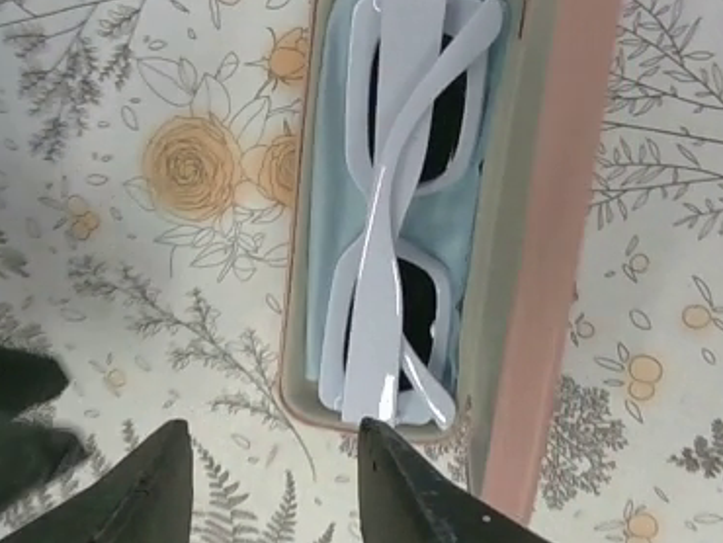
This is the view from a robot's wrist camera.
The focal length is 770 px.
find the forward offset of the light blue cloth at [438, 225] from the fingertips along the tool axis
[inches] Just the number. 4.9
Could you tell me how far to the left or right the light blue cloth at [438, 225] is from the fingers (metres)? 0.058 right
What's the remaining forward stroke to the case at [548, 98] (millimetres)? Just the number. 75
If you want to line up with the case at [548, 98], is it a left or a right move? right
